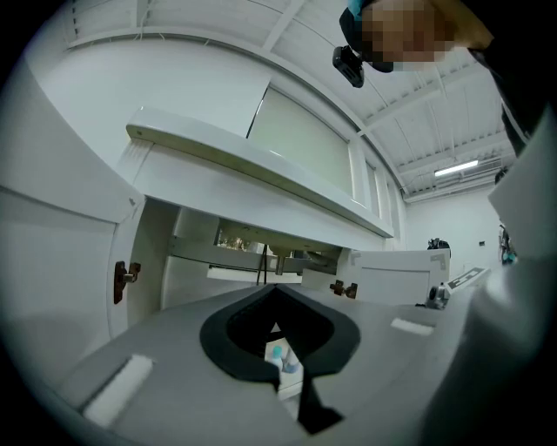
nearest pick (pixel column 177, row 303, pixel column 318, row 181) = pixel column 318, row 181
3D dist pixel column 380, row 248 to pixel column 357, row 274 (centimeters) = 31
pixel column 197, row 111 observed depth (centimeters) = 64
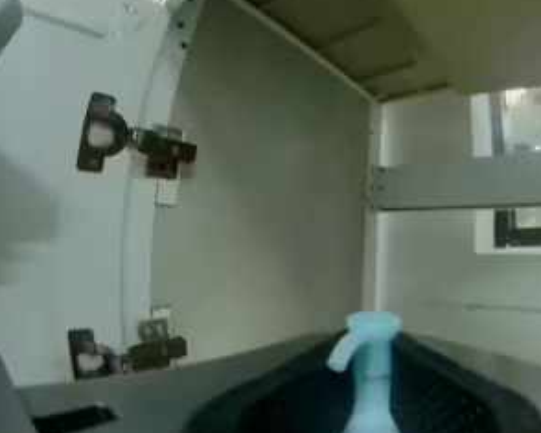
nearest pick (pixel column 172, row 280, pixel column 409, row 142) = pixel column 172, row 280
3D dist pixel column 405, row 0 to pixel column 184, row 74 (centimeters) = 23
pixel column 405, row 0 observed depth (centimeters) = 17
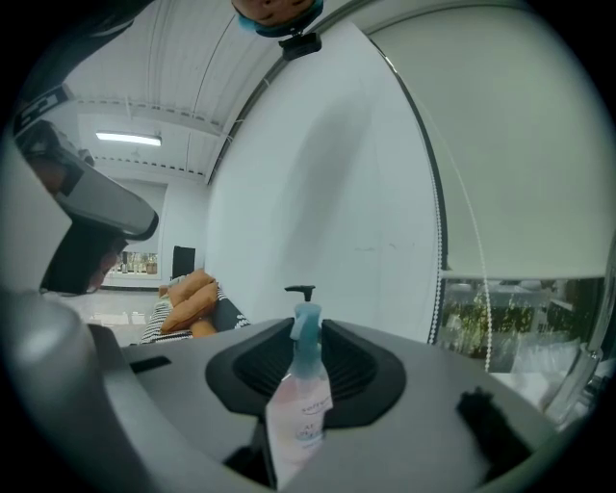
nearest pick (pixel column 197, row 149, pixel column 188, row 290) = pixel column 188, row 290
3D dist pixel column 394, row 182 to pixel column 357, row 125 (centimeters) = 20
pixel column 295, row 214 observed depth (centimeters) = 43
